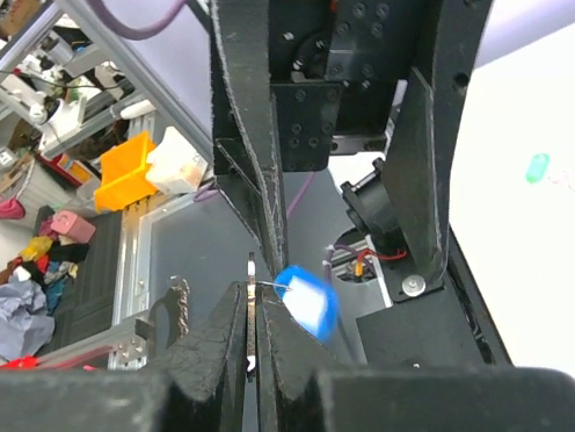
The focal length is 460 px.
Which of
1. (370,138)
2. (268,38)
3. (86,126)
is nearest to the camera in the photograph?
(268,38)

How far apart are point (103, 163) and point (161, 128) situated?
0.171m

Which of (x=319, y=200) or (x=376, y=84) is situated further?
(x=319, y=200)

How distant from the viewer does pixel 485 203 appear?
0.630 meters

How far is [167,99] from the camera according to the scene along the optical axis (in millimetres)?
730

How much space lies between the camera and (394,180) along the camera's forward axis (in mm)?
223

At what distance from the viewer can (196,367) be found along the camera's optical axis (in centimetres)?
7.8

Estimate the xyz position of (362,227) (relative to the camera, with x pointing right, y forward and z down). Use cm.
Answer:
(9.2, 57.5, 1.4)

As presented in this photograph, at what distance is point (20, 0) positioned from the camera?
101.49 inches

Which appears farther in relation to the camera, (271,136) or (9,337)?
(9,337)

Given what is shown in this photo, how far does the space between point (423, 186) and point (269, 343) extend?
0.125m

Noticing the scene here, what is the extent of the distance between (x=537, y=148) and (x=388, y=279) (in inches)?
10.55

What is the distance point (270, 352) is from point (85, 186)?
2.819 m

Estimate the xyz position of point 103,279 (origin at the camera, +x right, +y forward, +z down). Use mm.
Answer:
(-922, 2225, 317)

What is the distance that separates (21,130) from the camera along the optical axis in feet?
9.045

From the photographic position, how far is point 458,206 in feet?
2.120

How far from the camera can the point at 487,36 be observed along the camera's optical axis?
772mm

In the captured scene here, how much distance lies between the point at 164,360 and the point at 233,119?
140 millimetres

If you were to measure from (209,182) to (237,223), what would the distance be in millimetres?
140

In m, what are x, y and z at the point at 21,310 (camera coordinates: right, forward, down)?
(-1.308, 2.138, 0.464)

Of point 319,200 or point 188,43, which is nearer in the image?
point 188,43

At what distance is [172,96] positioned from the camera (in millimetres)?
737

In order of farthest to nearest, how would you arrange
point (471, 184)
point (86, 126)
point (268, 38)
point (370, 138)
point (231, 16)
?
point (86, 126) > point (471, 184) > point (370, 138) > point (268, 38) > point (231, 16)
